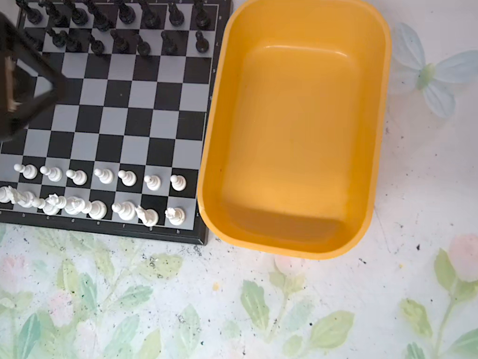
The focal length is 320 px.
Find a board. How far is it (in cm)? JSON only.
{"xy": [127, 119], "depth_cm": 37.7}
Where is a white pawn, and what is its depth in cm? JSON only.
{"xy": [77, 176], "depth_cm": 36.6}
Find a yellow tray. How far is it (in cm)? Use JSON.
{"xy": [290, 162], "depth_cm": 36.1}
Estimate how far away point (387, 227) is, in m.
0.34
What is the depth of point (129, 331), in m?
0.36
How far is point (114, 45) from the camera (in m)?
0.39
